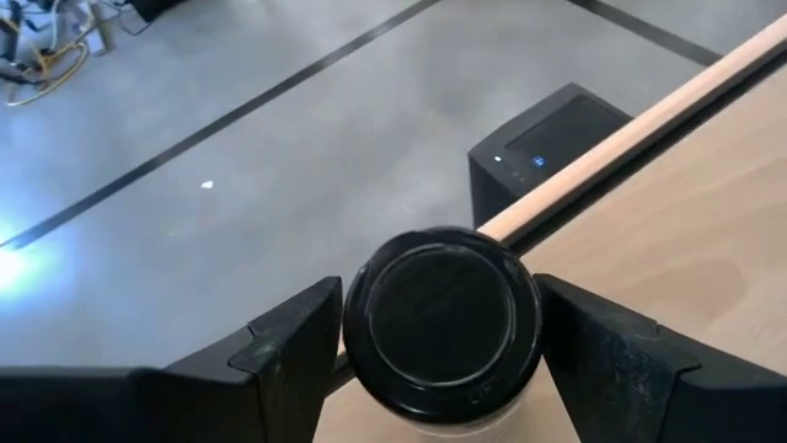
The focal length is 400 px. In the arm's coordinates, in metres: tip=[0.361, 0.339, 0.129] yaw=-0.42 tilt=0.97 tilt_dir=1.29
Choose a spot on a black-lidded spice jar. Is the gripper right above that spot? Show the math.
Black-lidded spice jar: at (443, 323)
Going straight down, the gripper lands at: (433, 294)
Offset right in the picture ≈ 0.004 m
Offset up in the picture ≈ -0.016 m
Picture right, in the arm's axes = (cos(yaw), sin(yaw)) = (cos(-0.42), sin(-0.42)) = (0.913, -0.408)
Picture up, in the arm's axes = (-sin(yaw), cos(yaw)) = (0.408, 0.913)
Move = offset right · picture right + offset up · picture up = 0.004 · (0.913, -0.408) + (-0.016) · (0.408, 0.913) = (-0.003, -0.016) m
Goal = tip + move = (0.361, 0.339) + (-0.003, -0.016) = (0.358, 0.323) m
Distance to move = √((-0.003)² + (-0.016)²) = 0.016 m
Lined up (within 0.02 m)? 0.016 < 0.02, so yes
